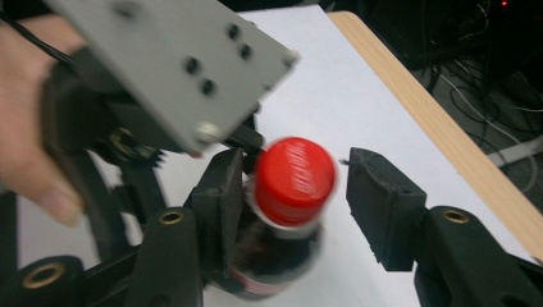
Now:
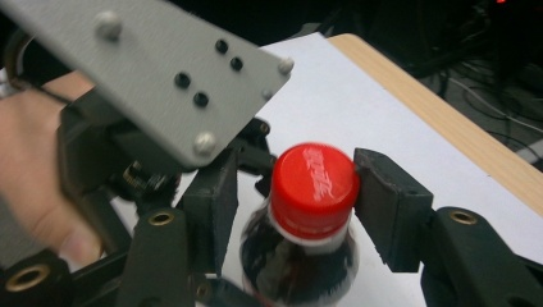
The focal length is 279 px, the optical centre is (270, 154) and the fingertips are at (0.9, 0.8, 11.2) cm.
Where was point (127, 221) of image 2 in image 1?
[108, 180]
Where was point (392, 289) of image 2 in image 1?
[360, 273]
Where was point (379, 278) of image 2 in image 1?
[344, 258]
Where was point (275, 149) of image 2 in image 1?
[261, 126]
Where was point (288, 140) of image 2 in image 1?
[274, 115]
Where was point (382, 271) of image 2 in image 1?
[346, 251]
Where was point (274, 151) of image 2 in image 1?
[260, 128]
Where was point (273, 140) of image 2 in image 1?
[260, 116]
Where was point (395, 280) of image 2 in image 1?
[358, 262]
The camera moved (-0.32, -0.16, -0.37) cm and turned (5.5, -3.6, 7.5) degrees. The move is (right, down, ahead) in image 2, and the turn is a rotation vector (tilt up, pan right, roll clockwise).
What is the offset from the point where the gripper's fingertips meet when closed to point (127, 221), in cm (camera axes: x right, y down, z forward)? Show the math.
In image 1: (108, 180)
Lens distortion: small
Corrected for the turn = (108, 180) rotated by (-5.5, 3.6, -7.5) degrees = (134, 226)
Parallax in x = 134 − 127 = 7 px, too small to triangulate
Depth ≈ 30.5 cm
Right of the camera ≈ -15.7 cm
Down from the camera ≈ 7.5 cm
From the fingertips = (right, down, depth) − fingertips = (-15.7, 7.5, 30.5) − (0.9, 0.8, 11.2) = (-16.6, 6.7, 19.3) cm
Would the fingertips close on that exact spot? no
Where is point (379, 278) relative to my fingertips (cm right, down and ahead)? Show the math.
In image 1: (344, 258)
Lens distortion: small
Corrected for the turn = (344, 258) rotated by (-5.5, 3.6, -7.5) degrees = (382, 280)
Parallax in x = 382 − 379 = 3 px, too small to triangulate
Depth ≈ 27.4 cm
Right of the camera ≈ 10.9 cm
Down from the camera ≈ 12.3 cm
From the fingertips = (right, down, depth) − fingertips = (10.9, 12.3, 27.4) − (0.9, 0.8, 11.2) = (10.0, 11.5, 16.2) cm
Would the fingertips close on that exact spot? no
